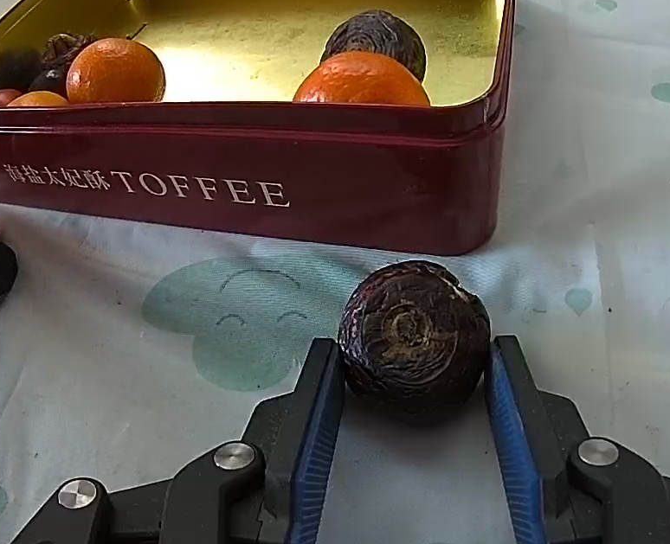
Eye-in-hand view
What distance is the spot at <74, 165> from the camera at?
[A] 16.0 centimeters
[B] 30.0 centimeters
A
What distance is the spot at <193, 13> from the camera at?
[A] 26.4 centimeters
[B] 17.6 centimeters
A
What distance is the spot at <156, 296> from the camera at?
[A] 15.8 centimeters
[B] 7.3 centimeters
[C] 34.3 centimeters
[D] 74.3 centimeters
A
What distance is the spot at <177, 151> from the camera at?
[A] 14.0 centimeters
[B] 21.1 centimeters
A
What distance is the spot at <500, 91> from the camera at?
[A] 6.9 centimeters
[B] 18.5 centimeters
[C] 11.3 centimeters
C
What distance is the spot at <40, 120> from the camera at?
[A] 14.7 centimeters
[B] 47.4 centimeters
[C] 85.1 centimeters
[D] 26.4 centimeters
A
